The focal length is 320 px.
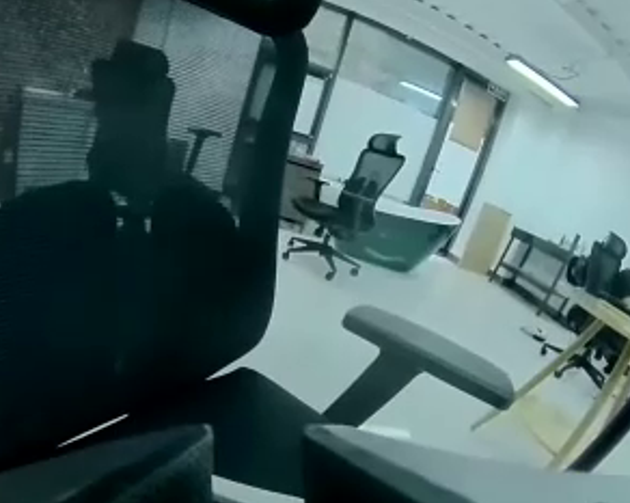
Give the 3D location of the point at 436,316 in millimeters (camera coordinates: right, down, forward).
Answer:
(1453, 754, 3820)

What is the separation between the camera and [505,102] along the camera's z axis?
21.915 feet

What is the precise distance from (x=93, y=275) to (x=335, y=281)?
3394mm

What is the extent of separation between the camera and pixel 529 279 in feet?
21.150

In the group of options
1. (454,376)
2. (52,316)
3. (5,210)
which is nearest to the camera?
(5,210)

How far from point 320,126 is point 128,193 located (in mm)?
6133

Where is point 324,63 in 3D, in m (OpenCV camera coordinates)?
(0.260, -3.466, 5.661)

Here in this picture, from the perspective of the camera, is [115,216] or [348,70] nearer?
[115,216]

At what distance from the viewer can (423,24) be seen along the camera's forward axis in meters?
5.418

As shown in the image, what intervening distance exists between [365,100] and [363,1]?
71.91 inches

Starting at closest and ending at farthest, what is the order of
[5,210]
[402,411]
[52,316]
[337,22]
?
[5,210] → [52,316] → [402,411] → [337,22]

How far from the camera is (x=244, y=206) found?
1.865 ft

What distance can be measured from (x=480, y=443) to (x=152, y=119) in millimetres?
2292

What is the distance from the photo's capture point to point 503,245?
23.527ft

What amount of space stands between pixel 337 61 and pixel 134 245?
21.006ft

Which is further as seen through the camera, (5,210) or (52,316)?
(52,316)

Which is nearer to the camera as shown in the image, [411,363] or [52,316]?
[52,316]

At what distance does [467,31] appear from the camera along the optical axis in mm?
5397

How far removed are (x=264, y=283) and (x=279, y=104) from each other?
34.7 cm

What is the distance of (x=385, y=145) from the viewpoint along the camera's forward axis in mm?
3828

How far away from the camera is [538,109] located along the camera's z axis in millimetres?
6439

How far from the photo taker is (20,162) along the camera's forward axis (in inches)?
9.71

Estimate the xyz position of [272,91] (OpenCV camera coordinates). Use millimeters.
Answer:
(-69, -289, 556)
